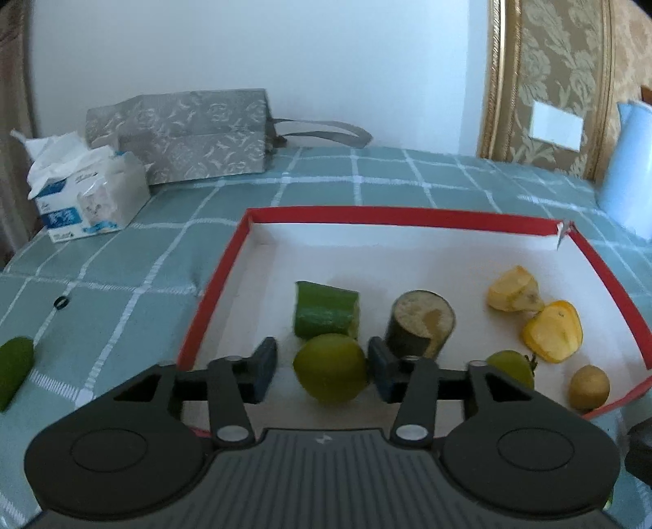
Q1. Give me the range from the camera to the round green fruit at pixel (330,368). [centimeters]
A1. approximately 12.7 cm

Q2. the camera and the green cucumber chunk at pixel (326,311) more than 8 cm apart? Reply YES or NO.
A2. YES

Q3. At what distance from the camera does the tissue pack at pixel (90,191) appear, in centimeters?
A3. approximately 25.7 cm

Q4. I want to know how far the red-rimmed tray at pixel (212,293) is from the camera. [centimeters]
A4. approximately 17.9 cm

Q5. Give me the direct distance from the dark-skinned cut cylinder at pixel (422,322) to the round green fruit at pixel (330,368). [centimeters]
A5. approximately 5.5 cm

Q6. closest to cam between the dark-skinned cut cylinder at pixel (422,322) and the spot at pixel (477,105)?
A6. the dark-skinned cut cylinder at pixel (422,322)

